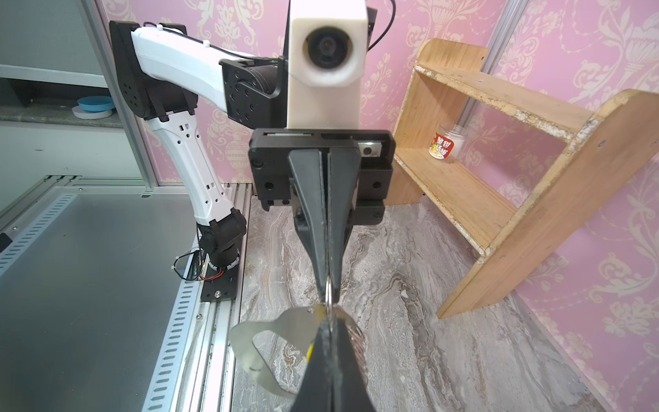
Which of these two is further from the camera: the spot at pixel column 110, row 108, the spot at pixel column 266, row 124?

The spot at pixel column 110, row 108.

I want to know how far the spot at pixel column 316, row 382 is from the camera.

2.5 inches.

is the spot at pixel column 467, row 195 closer than 9.2 inches to the camera
(Y/N)

N.

If you measured straight from the spot at pixel column 169, row 385 to the spot at pixel column 316, row 382 with a ruler, what would you get?

18.9 inches.

Compute the depth of the spot at pixel column 331, row 350 in camera coordinates.

2.9 inches.

